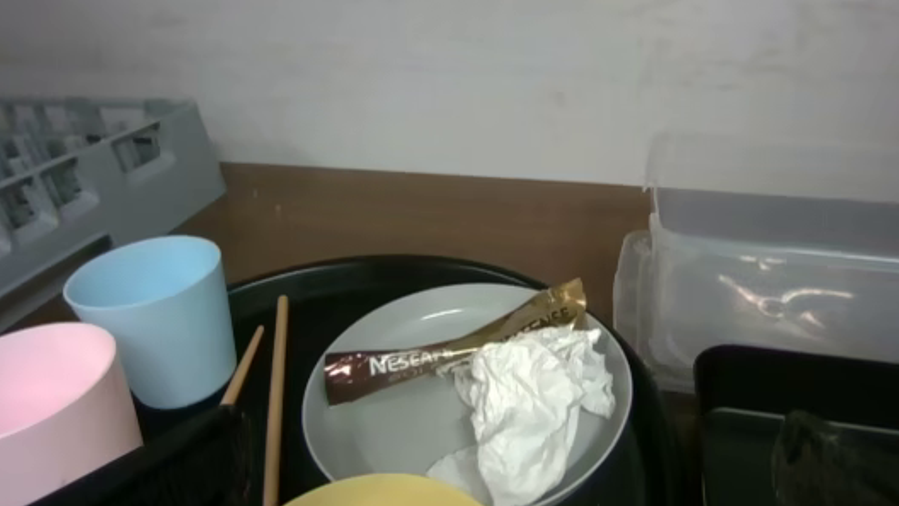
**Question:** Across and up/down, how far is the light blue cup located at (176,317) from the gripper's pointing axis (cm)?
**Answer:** 18.2 centimetres to the left, then 9.4 centimetres down

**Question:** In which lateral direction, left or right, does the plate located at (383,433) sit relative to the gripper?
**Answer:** Left

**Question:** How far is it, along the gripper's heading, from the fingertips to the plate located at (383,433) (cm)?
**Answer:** 16.5 centimetres

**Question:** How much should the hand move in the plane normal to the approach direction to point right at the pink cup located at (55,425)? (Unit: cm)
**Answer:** 18.2 centimetres to the left, then 9.0 centimetres down

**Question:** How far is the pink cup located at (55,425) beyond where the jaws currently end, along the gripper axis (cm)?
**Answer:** 9.4 centimetres

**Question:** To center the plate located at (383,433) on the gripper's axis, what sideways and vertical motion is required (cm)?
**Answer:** 7.2 centimetres to the left, then 16.1 centimetres down

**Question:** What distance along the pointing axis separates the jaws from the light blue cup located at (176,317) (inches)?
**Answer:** 7.0 inches

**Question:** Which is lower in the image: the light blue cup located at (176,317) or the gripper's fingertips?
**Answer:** The gripper's fingertips

